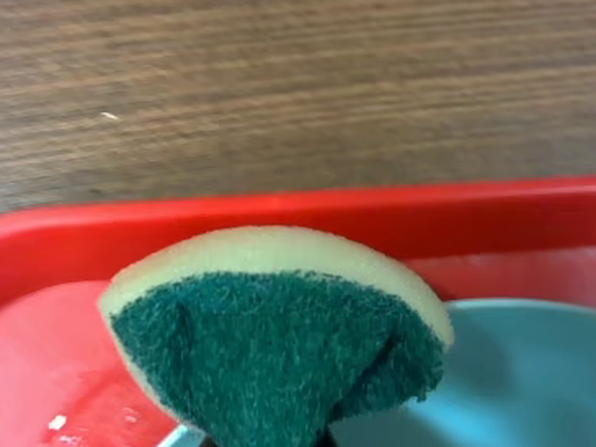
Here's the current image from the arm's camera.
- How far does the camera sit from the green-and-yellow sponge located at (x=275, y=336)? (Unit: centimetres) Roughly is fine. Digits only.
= 7
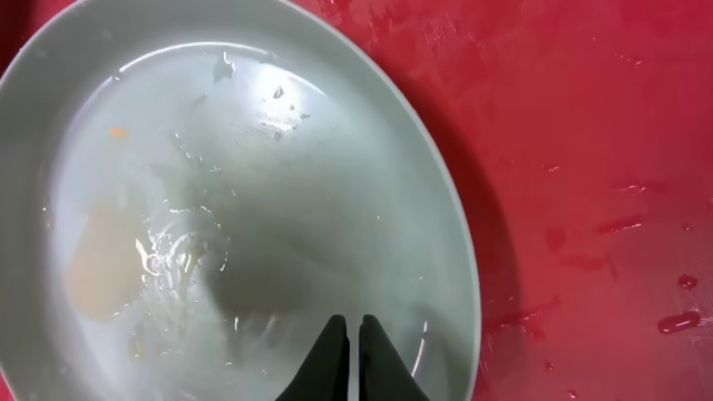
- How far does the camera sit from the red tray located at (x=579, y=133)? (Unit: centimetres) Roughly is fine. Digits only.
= 9
